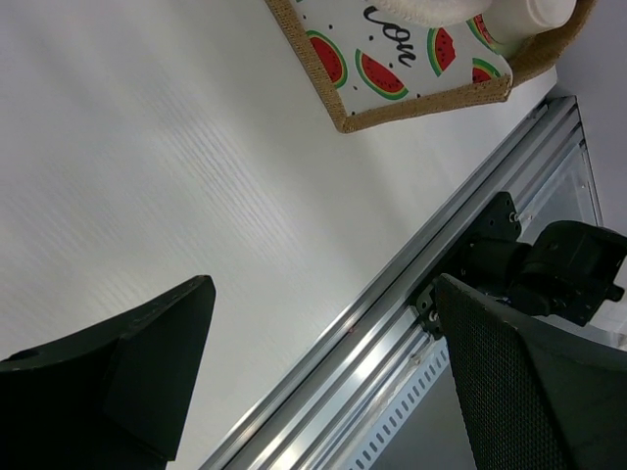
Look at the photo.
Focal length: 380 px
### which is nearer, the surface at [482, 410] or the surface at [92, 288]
The surface at [482, 410].

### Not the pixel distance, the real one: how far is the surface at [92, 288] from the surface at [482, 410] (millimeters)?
233 millimetres.

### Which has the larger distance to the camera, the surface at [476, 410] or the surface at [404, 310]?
The surface at [404, 310].

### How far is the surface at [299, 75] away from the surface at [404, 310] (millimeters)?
257 millimetres.

